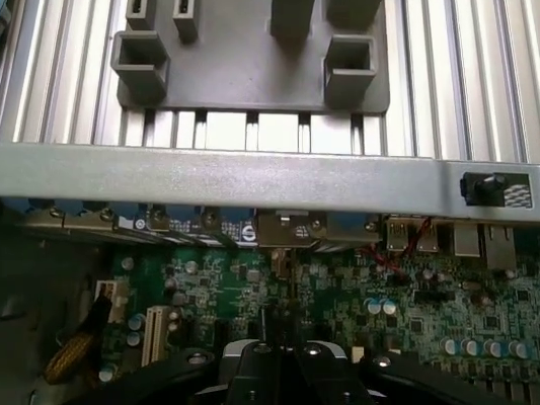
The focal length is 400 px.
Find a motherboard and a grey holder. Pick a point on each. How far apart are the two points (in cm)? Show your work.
Motherboard: at (494, 328), depth ≈ 24.0 cm
Grey holder: at (141, 60), depth ≈ 29.1 cm
Offset in the image plane ≈ 28.9 cm
Depth offset = 29.1 - 24.0 = 5.1 cm
Total distance = √(offset in the image plane² + depth offset²) = √(28.9² + 5.1²) = 29.3 cm
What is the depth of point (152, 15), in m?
0.305
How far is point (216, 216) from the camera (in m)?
0.154
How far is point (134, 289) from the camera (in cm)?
25.4
